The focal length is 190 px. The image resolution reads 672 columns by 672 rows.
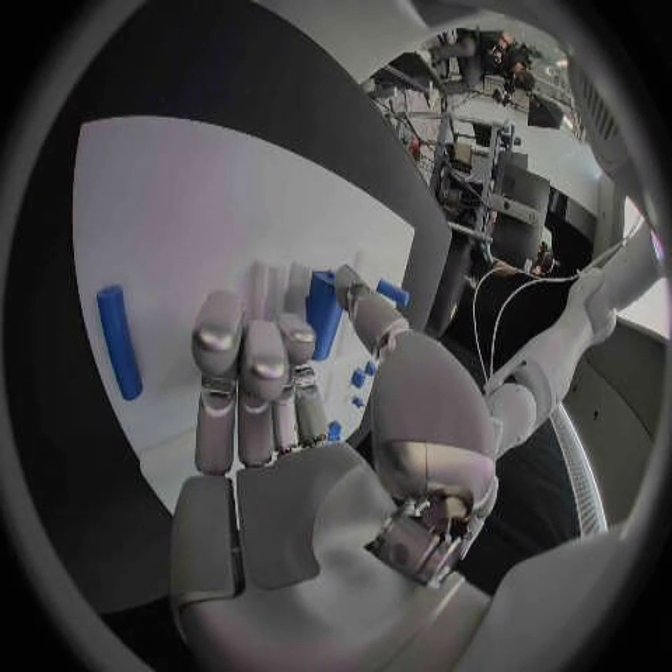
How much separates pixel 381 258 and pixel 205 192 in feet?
0.654

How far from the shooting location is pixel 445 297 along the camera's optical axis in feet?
3.998

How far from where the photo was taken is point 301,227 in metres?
0.129

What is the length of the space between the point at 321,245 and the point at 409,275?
0.794 ft

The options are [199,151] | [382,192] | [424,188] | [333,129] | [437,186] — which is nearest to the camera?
[199,151]

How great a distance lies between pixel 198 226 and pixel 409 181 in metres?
0.258

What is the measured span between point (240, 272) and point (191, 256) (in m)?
0.032

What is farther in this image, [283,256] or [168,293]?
[283,256]

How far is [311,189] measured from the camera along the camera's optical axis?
12.2 cm

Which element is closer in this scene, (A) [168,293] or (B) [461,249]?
(A) [168,293]

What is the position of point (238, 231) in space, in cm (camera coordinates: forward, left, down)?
(9.9, 5.5, -5.0)

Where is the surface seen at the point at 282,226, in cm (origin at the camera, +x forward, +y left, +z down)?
(11.8, 3.3, -6.0)

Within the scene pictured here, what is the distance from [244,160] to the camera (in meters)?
0.083

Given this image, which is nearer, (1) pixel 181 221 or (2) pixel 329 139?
(1) pixel 181 221

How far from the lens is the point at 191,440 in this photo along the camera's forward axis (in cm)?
12.3

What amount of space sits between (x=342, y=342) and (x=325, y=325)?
0.076 metres

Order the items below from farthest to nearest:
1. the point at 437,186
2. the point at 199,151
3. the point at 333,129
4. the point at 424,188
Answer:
the point at 437,186, the point at 424,188, the point at 333,129, the point at 199,151

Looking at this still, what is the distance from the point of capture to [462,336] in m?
2.618

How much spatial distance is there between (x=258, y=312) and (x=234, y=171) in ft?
0.251

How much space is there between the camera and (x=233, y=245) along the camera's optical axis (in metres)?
0.100

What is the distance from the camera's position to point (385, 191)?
18.8 centimetres

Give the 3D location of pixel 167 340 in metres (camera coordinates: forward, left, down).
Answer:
(0.088, 0.099, 0.003)

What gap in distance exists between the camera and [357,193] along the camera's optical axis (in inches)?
6.08
